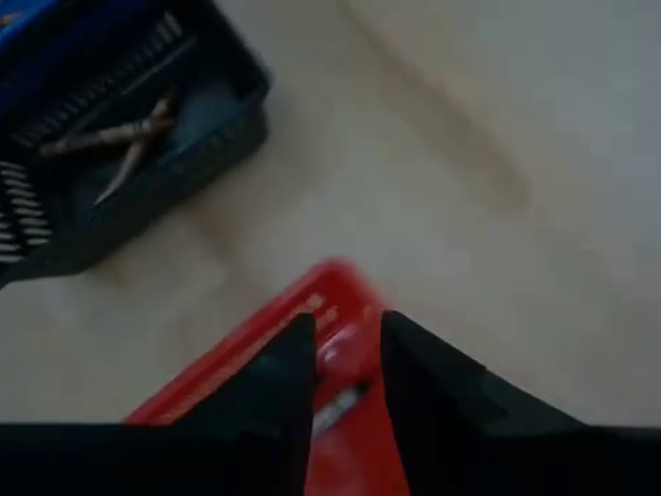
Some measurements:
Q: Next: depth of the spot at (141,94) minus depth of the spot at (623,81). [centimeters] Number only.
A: 4.5
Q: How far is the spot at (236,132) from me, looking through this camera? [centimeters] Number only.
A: 19.7
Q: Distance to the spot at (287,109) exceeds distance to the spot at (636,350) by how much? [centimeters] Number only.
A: 5.2
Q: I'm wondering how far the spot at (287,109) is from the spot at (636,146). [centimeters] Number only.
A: 16.1
